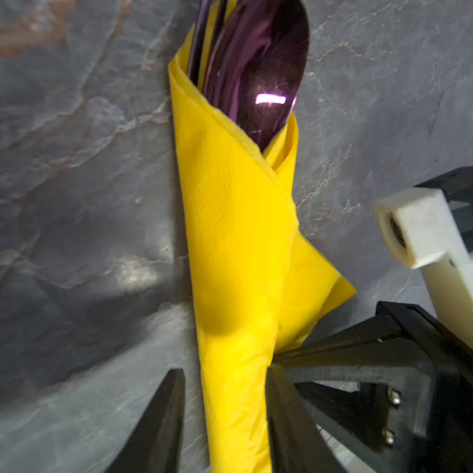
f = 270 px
how much do i slide the jaws over and up or down so they're lined up on the shiny purple utensils
14 mm to the right and 92 mm up

how far do the fingers have to go forward to get to the shiny purple utensils
around 39 mm

